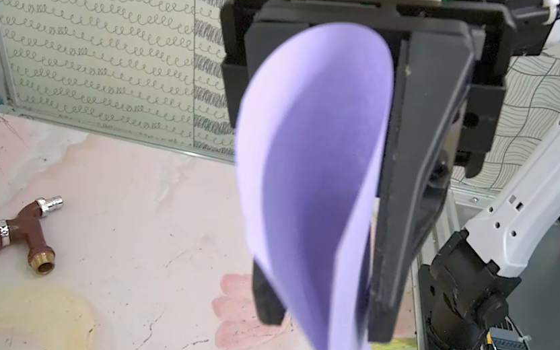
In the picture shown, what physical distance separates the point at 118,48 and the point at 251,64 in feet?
2.310

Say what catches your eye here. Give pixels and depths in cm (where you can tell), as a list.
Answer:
- square paper (308, 155)
- brown tap fitting (15, 236): 60.4 cm

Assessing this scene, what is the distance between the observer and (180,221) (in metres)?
0.673

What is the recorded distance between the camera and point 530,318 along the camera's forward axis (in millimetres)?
608

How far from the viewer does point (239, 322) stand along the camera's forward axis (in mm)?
565

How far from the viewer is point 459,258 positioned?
49.8 centimetres

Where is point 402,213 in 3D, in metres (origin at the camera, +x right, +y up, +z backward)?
(0.031, -0.009, -0.110)

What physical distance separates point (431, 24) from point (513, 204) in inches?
14.82

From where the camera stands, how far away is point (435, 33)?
0.439 feet

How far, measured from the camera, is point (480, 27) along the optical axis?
143mm

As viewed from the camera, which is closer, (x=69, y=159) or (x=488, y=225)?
(x=488, y=225)

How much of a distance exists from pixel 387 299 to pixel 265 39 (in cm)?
8.5

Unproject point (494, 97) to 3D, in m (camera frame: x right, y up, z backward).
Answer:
(0.078, 0.026, -0.155)

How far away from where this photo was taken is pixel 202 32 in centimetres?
73.7

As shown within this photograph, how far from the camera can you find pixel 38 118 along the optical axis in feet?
2.879

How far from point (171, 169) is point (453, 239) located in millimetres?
449

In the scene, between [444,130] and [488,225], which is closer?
[444,130]

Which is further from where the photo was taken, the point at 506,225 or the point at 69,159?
the point at 69,159
